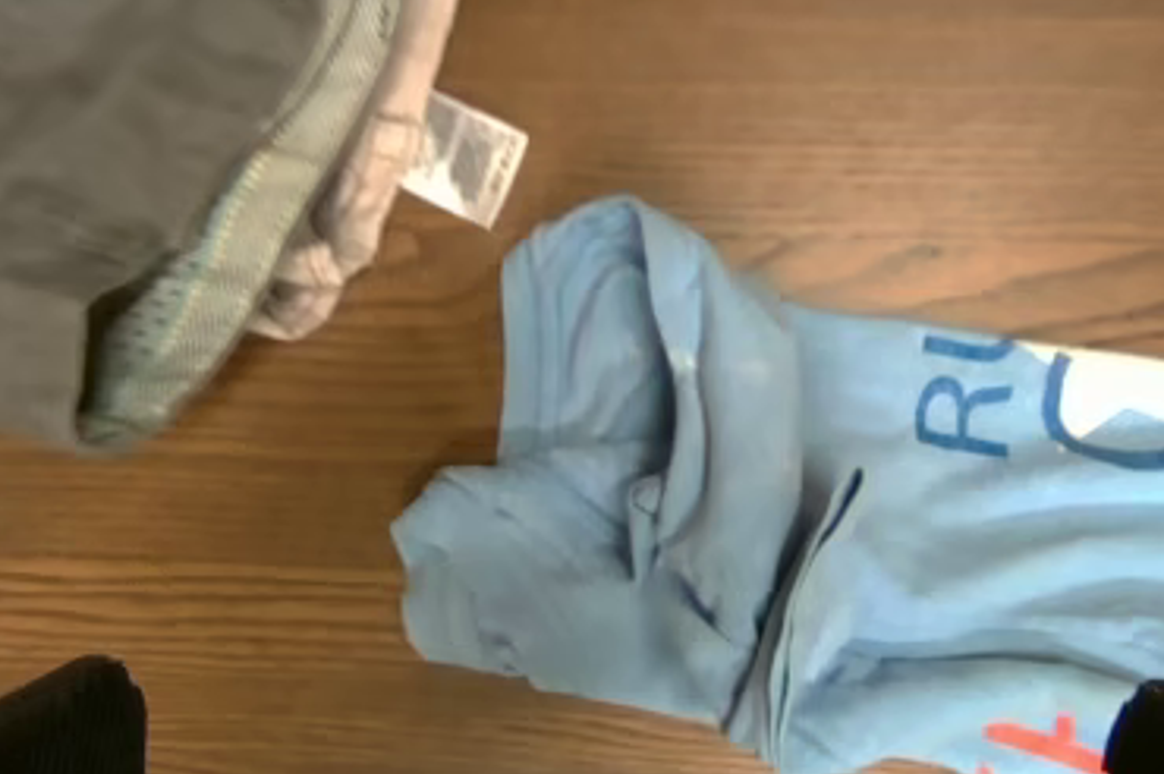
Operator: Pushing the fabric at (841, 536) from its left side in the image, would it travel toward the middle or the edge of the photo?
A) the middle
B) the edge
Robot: B)
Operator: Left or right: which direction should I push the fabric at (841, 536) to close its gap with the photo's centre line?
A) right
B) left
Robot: B)
